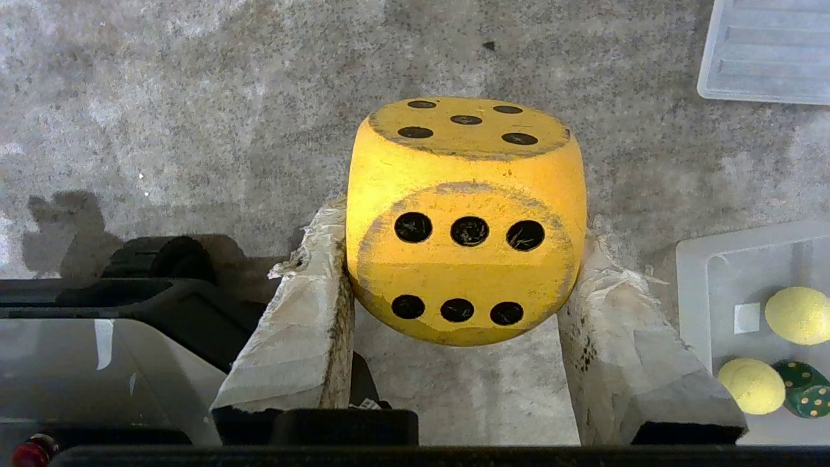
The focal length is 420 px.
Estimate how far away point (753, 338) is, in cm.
53.1
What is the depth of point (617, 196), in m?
0.495
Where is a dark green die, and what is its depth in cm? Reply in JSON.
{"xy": [807, 388], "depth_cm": 49.1}
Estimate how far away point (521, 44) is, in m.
0.457
